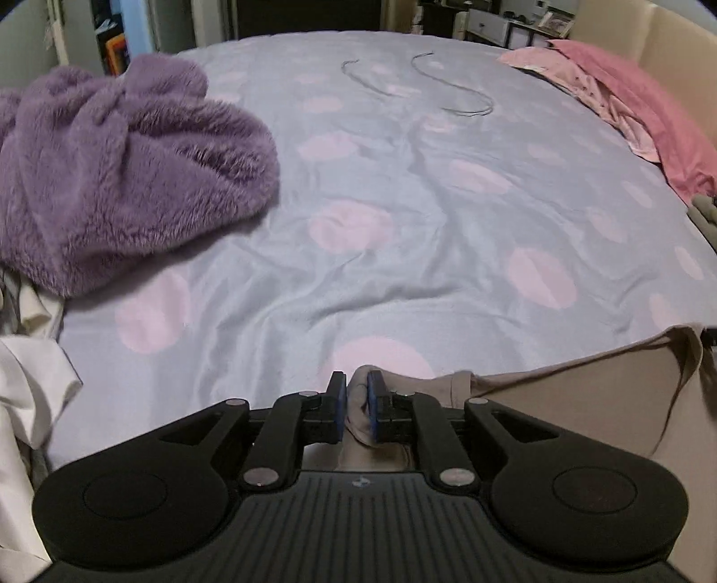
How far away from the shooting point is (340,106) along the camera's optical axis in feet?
1.50

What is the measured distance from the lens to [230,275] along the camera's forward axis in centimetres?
23.7

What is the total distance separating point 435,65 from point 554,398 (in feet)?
2.68

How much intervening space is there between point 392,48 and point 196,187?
2.833 ft

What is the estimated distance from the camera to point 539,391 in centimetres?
20.0

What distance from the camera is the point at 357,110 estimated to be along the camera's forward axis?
44.7cm

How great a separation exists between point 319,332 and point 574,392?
189 millimetres

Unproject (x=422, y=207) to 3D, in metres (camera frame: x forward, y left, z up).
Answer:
(0.306, -0.058, 0.086)

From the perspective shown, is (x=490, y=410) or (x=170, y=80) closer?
(x=490, y=410)

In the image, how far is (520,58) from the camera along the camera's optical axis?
800 millimetres

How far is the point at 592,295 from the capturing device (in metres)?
0.26

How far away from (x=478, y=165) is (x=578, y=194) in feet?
0.50

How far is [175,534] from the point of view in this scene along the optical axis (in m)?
0.04

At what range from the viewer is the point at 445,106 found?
0.49 metres

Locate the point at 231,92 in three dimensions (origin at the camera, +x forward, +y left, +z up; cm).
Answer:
(50.7, 24.6, 38.7)

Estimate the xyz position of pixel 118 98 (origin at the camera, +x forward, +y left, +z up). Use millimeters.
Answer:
(233, 256, 210)

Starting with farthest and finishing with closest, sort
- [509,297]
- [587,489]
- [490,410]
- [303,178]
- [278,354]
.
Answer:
[303,178] > [509,297] > [278,354] > [490,410] > [587,489]

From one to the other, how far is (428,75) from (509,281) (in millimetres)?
596

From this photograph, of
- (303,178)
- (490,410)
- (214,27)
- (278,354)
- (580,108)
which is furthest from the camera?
(214,27)

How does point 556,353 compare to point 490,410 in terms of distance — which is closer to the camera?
point 490,410

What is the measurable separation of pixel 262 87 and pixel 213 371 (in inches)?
21.85

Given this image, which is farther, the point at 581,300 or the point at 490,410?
the point at 581,300

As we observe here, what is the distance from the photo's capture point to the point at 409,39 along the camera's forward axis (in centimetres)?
89.9
